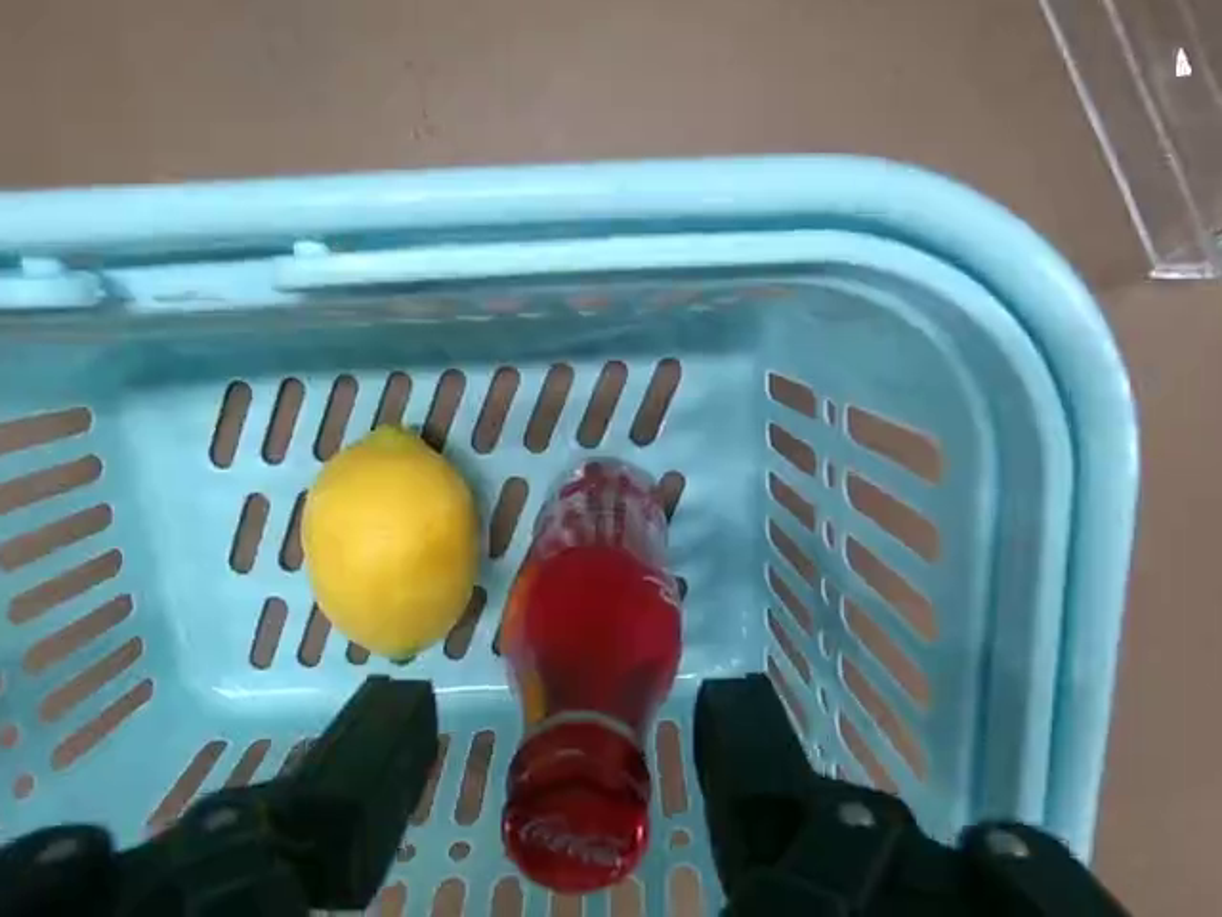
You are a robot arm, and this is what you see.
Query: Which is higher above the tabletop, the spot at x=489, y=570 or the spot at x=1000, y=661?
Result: the spot at x=1000, y=661
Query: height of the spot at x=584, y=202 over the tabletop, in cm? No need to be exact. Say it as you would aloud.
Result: eighteen centimetres
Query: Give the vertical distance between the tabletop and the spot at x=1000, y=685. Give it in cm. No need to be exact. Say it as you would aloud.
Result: seventeen centimetres
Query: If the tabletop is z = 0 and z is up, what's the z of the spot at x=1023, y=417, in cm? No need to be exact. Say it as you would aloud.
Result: seventeen centimetres
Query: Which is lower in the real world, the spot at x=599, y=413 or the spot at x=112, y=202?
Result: the spot at x=599, y=413
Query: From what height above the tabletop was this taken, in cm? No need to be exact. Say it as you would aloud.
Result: thirty centimetres
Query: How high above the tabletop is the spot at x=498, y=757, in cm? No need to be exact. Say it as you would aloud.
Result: four centimetres
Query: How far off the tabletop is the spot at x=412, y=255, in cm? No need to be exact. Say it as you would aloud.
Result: eighteen centimetres
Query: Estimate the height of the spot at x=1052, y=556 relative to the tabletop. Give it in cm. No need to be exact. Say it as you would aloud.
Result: eighteen centimetres
